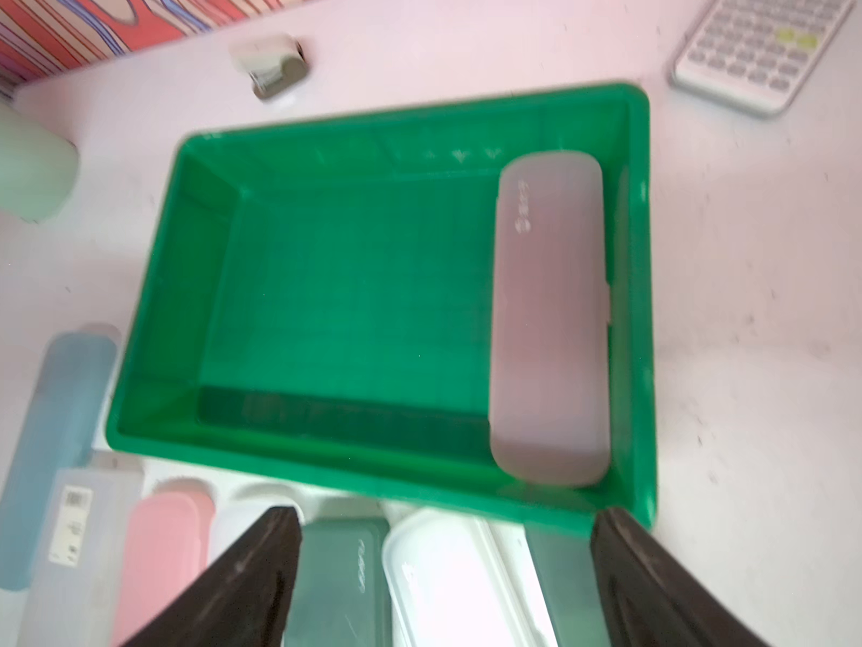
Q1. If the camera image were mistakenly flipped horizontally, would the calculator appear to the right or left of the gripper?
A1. left

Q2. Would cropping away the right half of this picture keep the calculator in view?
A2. no

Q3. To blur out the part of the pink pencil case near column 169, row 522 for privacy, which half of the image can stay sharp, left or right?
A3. right

